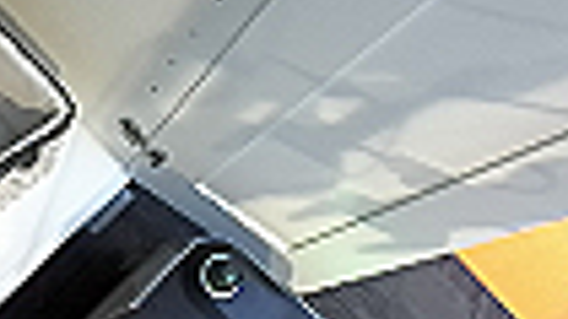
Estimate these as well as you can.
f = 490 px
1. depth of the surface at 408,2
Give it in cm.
39.4 cm
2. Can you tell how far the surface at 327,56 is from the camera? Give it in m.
0.460 m
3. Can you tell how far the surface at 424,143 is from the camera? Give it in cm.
48.7 cm
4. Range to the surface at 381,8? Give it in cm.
40.6 cm
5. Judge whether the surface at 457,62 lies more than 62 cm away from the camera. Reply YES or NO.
NO
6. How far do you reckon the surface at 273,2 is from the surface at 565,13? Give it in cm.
23.1 cm
